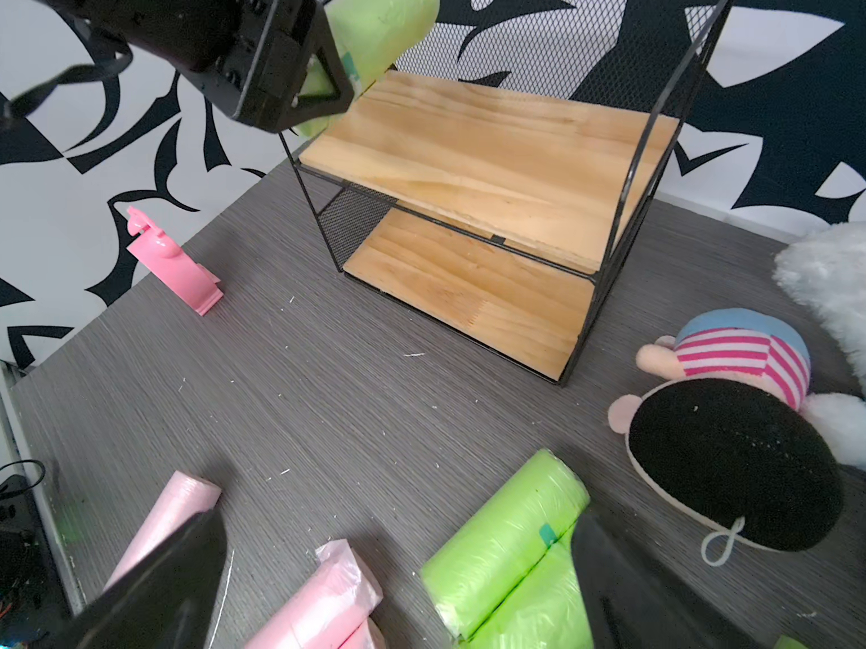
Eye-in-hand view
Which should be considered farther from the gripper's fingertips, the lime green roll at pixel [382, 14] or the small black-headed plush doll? lime green roll
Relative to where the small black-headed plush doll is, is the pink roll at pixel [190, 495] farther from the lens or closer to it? farther
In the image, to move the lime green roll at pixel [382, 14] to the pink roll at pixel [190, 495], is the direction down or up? down
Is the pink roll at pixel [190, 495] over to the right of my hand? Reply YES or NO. NO
